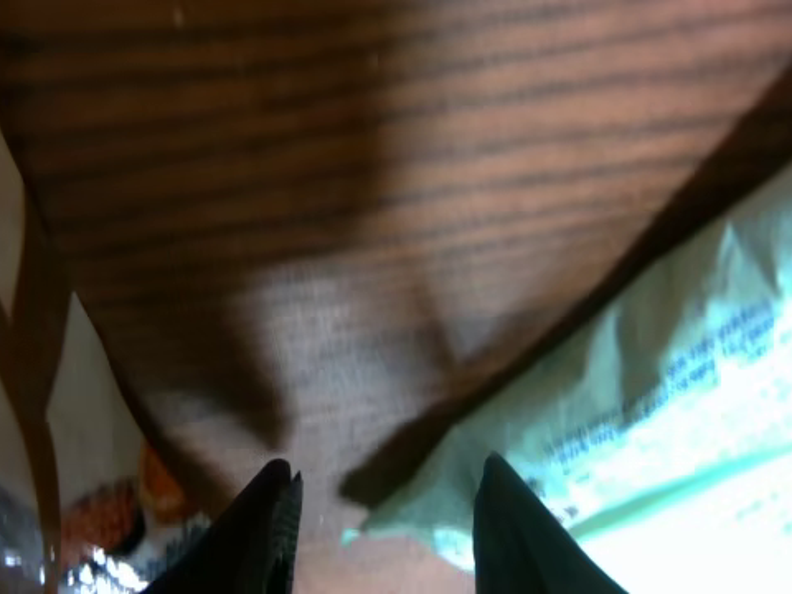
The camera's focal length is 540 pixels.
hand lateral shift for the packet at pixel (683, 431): Right: 2.1 inches
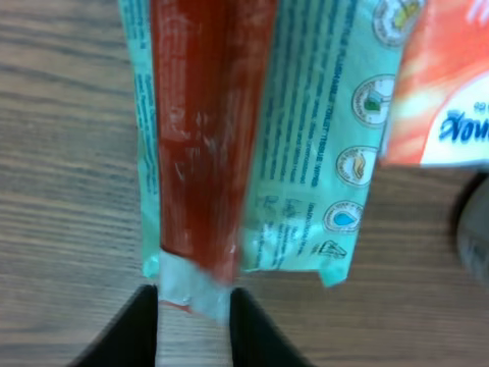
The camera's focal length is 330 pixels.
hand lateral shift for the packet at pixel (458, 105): Right: 2.8 inches
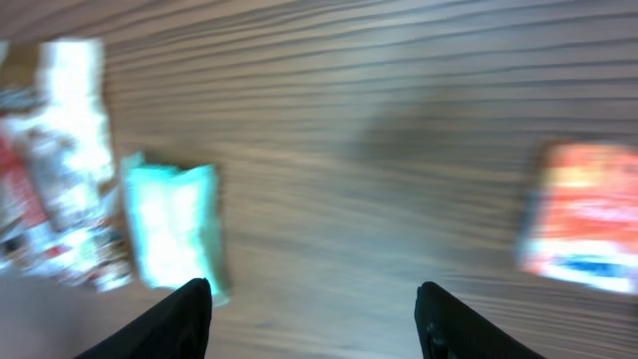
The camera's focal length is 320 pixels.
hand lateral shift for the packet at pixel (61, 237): Left: 9.2 inches
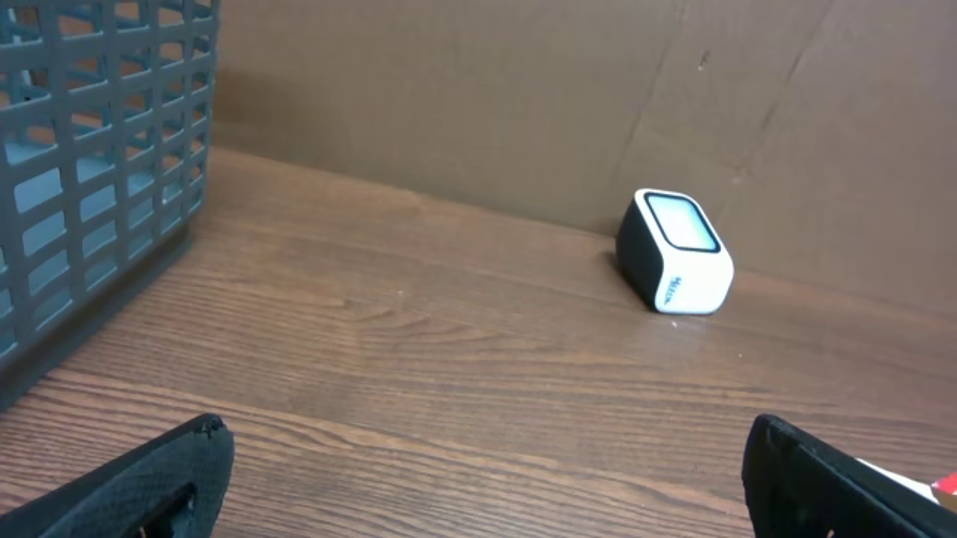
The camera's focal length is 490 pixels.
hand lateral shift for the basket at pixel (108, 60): Left: 7.1 inches
